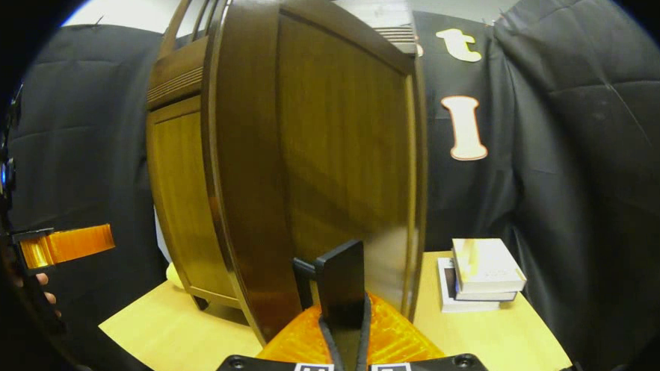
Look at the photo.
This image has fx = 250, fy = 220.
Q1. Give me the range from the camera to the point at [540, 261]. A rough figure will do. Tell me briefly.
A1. Maybe 621 mm.

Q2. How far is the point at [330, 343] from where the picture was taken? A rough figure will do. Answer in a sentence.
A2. It's about 83 mm away.

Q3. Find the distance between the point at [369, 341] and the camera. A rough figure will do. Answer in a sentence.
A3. The camera is 84 mm from the point at [369, 341].

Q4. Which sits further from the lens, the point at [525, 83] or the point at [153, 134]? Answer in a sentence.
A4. The point at [525, 83] is further.

